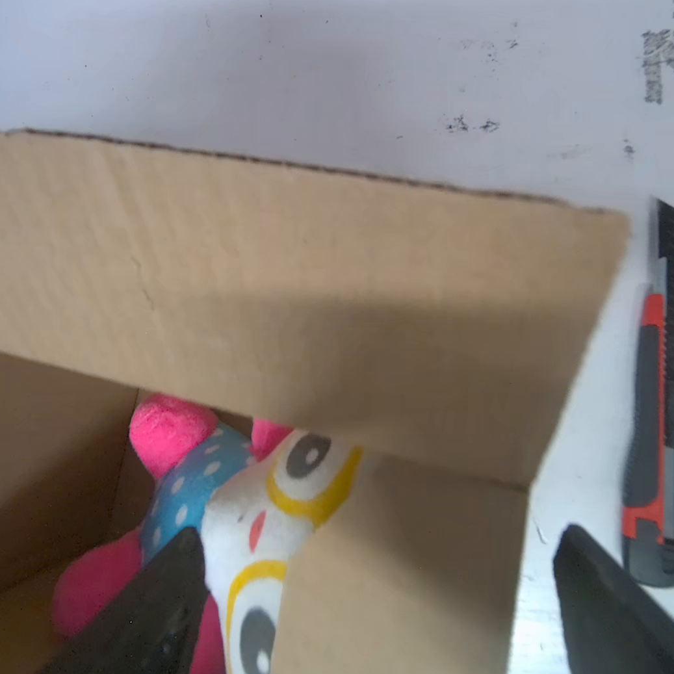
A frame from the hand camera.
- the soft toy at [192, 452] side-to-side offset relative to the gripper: 9.8 cm left
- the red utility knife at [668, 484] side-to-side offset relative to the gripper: 14.9 cm right
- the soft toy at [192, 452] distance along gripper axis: 11.2 cm
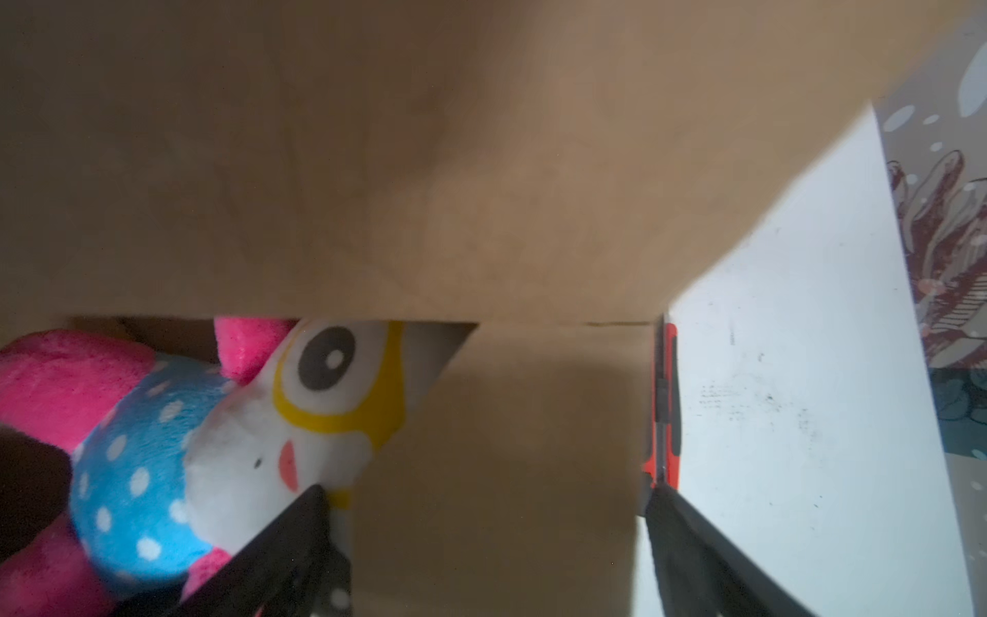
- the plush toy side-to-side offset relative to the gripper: 9.2 cm left
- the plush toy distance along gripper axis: 1.8 cm
